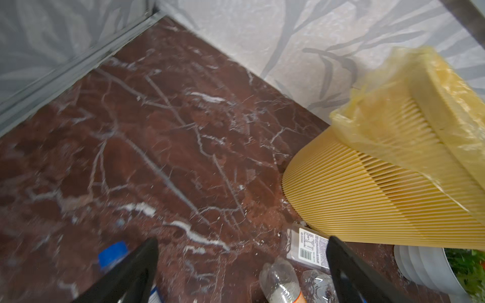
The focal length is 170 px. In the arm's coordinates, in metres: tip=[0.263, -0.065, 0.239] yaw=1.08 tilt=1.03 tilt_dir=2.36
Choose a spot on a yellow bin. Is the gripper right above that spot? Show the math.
Yellow bin: pixel (386, 180)
Where the gripper would land: (178, 250)
Error right in the image ≈ 0.225 m
Error up in the image ≈ 0.074 m
Image right, in the arm's axes = (cos(yaw), sin(yaw)) = (cos(1.08), sin(1.08)) = (0.471, 0.882)
Image up, in the arm's axes = (-sin(yaw), cos(yaw)) = (-0.882, 0.471)
Move = error right × image right + error up × image up = 0.225 × (0.471, 0.882) + 0.074 × (-0.882, 0.471) = (0.041, 0.233) m
New position = tip + move = (0.263, -0.065) + (0.041, 0.233) = (0.304, 0.168) m
Distance to move = √(0.041² + 0.233²) = 0.237 m
Lined up (within 0.02 m)? 0.237 ≥ 0.02, so no
